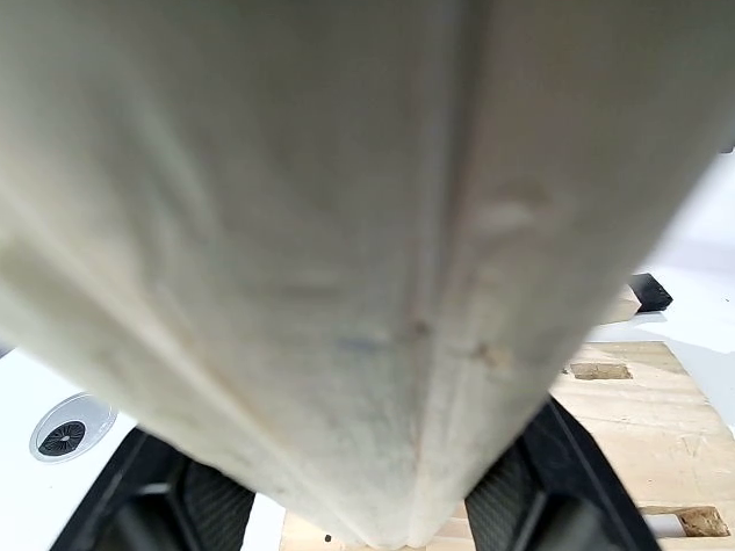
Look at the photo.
Check if the point at column 37, row 527 is closer to camera than the point at column 321, row 135. Answer: nope
In terms of distance from the camera, by what margin does the point at column 52, row 483 exceed the point at column 684, row 49? Answer: 17.3 cm
How far from the camera would you say the point at column 400, row 328 is? Answer: 4.7 cm
